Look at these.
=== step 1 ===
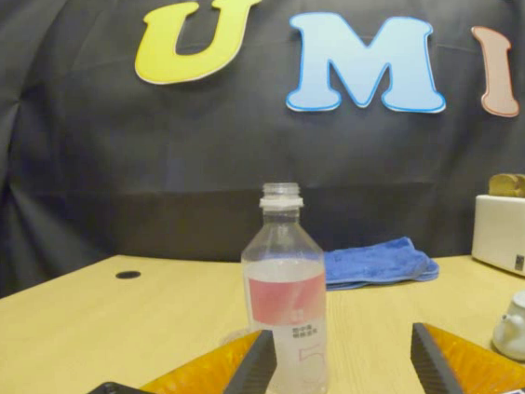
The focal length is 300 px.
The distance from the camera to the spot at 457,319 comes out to 0.298 m.
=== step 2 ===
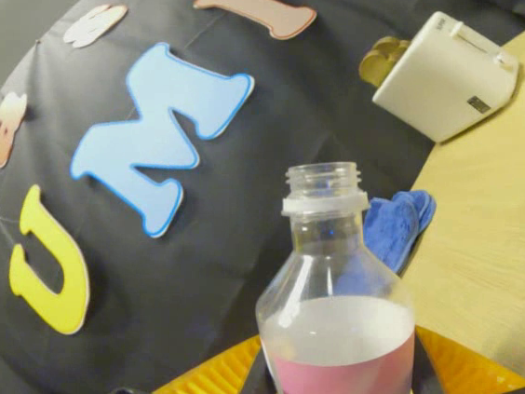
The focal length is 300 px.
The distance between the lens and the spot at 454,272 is 0.267 m.
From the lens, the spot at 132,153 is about 0.567 m away.
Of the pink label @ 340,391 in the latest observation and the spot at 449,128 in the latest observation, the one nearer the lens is the pink label @ 340,391 in the latest observation.
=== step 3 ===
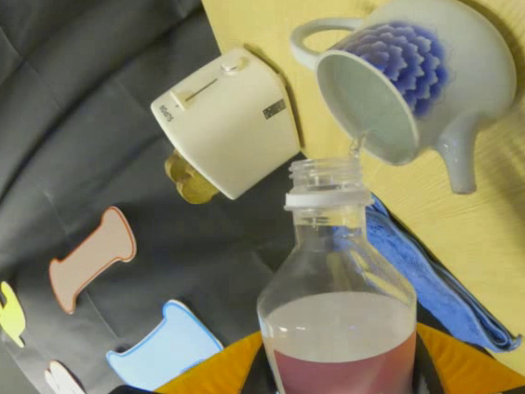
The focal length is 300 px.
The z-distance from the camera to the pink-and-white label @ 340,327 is 0.081 m.
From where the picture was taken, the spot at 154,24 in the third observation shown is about 0.458 m away.
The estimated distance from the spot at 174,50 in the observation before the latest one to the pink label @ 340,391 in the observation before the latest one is 0.696 m.
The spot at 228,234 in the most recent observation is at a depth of 0.526 m.
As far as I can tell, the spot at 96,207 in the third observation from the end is 0.765 m from the camera.
